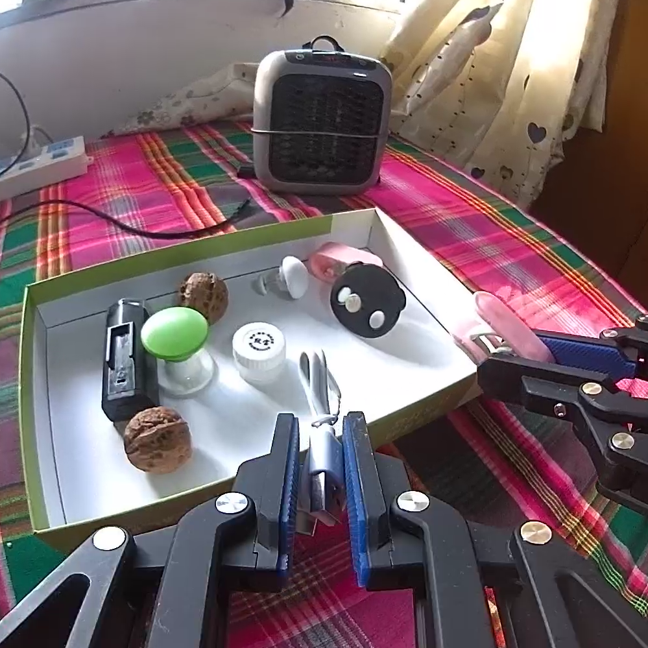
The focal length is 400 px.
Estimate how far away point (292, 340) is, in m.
0.226
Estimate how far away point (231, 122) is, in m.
0.503
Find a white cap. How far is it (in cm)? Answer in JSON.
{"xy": [259, 345], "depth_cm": 19.6}
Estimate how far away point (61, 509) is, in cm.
13.3
